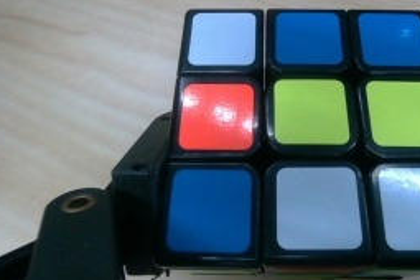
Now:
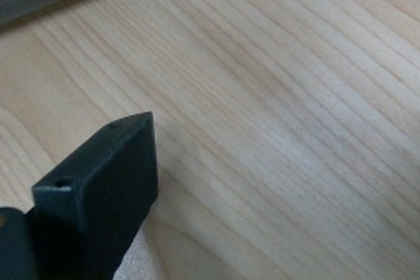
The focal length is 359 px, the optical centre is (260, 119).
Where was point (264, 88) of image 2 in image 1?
out of view
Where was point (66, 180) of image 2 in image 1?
on the gripper
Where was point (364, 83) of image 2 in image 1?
[6, 119]
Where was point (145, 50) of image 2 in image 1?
out of view
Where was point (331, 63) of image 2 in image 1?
out of view
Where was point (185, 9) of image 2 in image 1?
out of view
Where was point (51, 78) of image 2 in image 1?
out of view
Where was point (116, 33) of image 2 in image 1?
out of view
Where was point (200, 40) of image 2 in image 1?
out of view
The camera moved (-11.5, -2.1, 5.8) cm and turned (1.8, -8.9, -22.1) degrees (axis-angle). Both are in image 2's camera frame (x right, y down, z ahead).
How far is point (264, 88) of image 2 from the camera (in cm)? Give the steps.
Match in image 1: out of view, so can't triangulate
Depth ~ 11.7 cm
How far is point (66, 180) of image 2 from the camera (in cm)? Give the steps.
Match in image 1: it moves with the camera, so can't triangulate
Depth ~ 6.0 cm
